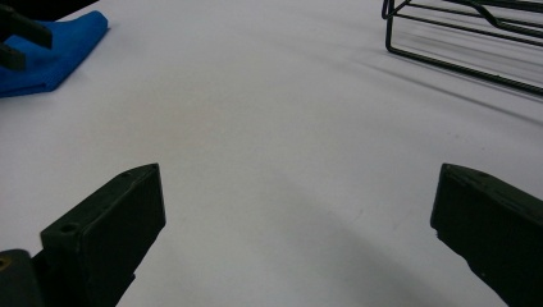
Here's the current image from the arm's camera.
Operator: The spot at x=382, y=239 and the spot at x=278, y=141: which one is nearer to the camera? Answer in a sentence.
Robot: Of the two, the spot at x=382, y=239 and the spot at x=278, y=141, the one nearest the camera is the spot at x=382, y=239.
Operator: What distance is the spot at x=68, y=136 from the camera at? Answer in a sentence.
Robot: The spot at x=68, y=136 lies at roughly 0.260m from the camera.
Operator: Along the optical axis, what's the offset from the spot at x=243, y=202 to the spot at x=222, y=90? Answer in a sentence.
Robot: With the spot at x=243, y=202 set to zero depth, the spot at x=222, y=90 sits at 0.081m.
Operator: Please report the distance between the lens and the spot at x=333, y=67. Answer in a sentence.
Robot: The range from the camera to the spot at x=333, y=67 is 0.243m.
